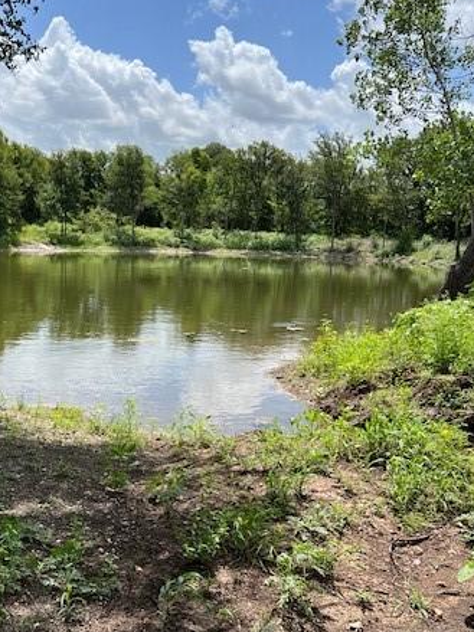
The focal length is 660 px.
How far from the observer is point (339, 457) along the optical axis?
6.78 m

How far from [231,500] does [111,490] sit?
3.44 ft

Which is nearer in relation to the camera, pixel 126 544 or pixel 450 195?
pixel 126 544

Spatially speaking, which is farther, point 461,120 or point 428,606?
point 461,120

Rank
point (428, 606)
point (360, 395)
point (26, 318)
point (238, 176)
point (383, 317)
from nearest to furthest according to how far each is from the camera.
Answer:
point (428, 606) < point (360, 395) < point (26, 318) < point (383, 317) < point (238, 176)

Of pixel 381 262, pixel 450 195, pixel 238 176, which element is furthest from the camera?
pixel 238 176

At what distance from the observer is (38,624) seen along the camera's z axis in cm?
343

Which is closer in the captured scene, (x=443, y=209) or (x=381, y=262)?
(x=443, y=209)

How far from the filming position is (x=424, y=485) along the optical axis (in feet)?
19.0

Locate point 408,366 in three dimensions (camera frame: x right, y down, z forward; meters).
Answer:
(2.61, 0.77, 10.26)

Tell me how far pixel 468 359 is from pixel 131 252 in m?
60.5

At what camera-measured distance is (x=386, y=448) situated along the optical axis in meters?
6.88

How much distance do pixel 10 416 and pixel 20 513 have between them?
3.83 meters

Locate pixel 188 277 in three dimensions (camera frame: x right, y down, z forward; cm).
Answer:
(-302, -239, 4047)

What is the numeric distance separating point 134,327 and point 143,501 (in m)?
15.2

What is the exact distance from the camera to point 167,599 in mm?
3802

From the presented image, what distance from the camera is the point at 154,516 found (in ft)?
16.7

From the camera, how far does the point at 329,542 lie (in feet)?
15.7

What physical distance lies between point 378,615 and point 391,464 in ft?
8.02

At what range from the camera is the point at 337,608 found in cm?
398

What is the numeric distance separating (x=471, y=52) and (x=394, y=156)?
2.55m

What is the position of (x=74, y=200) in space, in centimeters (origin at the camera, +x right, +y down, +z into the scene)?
(-1878, -1329, 7522)

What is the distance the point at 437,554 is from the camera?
4.81 metres
